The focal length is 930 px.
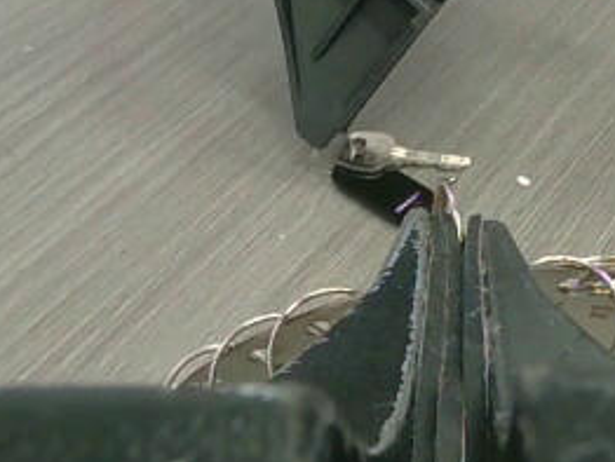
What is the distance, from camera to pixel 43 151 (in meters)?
0.416

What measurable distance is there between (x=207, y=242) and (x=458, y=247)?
0.805ft

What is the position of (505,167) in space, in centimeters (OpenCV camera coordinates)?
(7.9, -2.5, 36.2)

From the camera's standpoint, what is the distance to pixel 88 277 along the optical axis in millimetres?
367

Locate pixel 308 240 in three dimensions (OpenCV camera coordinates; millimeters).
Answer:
(1, 3, 357)

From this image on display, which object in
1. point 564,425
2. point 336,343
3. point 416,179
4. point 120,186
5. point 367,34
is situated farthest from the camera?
point 120,186

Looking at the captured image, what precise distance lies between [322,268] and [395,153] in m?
0.060

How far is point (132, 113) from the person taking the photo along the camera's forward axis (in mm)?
422

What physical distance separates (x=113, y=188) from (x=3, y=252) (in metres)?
0.046

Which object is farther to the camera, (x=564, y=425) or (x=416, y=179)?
(x=416, y=179)

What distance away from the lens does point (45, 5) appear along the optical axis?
19.07 inches

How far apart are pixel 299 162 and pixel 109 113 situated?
0.096 metres

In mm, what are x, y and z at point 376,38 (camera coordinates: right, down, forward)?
(25, -69, 329)

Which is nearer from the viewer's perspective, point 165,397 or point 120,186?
point 165,397

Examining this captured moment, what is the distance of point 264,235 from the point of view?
36.3cm

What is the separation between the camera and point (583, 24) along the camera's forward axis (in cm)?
40.6

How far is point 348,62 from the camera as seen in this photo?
0.338 m

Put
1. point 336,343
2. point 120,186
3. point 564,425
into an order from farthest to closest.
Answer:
point 120,186 → point 336,343 → point 564,425

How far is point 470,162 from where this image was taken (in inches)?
14.41

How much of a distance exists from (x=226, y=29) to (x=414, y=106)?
111 millimetres

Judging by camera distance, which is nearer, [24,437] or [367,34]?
[24,437]

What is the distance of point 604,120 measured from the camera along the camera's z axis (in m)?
0.367

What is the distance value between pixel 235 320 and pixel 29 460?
1.002 ft
